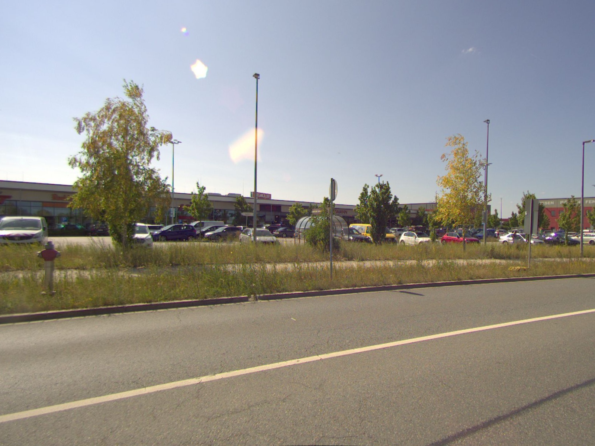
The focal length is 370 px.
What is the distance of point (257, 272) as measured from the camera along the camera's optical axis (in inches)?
346

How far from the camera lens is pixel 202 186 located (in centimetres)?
3566

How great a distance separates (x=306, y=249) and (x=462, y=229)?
10046 millimetres

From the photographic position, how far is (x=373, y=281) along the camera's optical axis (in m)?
9.46

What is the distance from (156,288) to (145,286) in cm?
56

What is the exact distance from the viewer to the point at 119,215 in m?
13.3

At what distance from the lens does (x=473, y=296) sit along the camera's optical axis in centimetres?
791

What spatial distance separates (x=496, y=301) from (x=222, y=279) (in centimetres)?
575

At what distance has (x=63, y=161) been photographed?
1310cm

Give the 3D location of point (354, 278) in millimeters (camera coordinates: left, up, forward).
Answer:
(-1522, -1411, 9561)

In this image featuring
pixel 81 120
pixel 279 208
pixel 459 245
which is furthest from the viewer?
pixel 279 208

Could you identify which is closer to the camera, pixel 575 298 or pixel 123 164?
pixel 575 298

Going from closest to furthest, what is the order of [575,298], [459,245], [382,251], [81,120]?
[575,298] → [81,120] → [382,251] → [459,245]

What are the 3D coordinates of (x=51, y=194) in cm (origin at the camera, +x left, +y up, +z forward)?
(3401, 383, 5330)

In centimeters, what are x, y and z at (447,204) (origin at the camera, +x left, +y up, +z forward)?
(-954, 111, 2263)

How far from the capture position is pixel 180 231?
34.1 meters

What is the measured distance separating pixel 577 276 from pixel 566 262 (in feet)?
7.75

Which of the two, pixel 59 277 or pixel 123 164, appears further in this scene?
pixel 123 164

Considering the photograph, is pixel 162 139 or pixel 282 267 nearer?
pixel 282 267

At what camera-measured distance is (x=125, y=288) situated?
760 centimetres

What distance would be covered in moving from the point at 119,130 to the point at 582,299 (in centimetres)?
1455

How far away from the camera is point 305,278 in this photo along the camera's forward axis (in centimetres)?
886

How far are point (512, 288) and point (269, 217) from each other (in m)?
62.6
